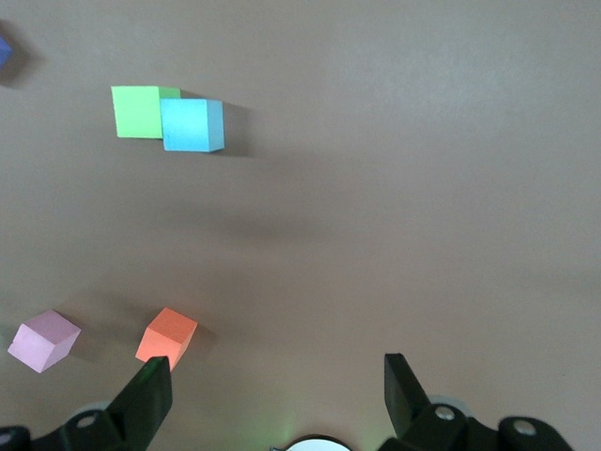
Operator: Approach-axis distance from fingertips to the green block at (136, 103), please. Roughly is fine. Use a full sentence.
Robot: In the gripper's forward direction, the gap from the tips to the green block at (136, 103) measures 294 mm.
Operator: Give the horizontal offset in the image from the fingertips to the green block at (136, 103). Roughly is fine. Use a full sentence.
Robot: To be in line with the green block at (136, 103), the fingertips should slide 186 mm to the left.
Operator: Determine if the end effector, advanced 700 mm along its pointing direction, would still be short of the orange cube. Write 1 for yes and 0 for no.
Robot: 0
Operator: In this picture, the light blue block at (192, 121) is left of the gripper or right? Use a full sentence.
Robot: Horizontally, the light blue block at (192, 121) is offset from the gripper to the left.
Operator: On which side, left or right, of the fingers is the orange cube? Use a full sentence.
Robot: In this image, the orange cube sits on the gripper's left.
Operator: image from the wrist: is it up or down to get on the green block at (136, 103)
Use a full sentence.
Robot: To point right at the green block at (136, 103), the image-frame shift for the gripper is up.
Operator: Tell me whether the jaws would still fall short of the light blue block at (192, 121) once pushed 600 mm along their axis. Write 1 for yes and 0 for no.
Robot: 0
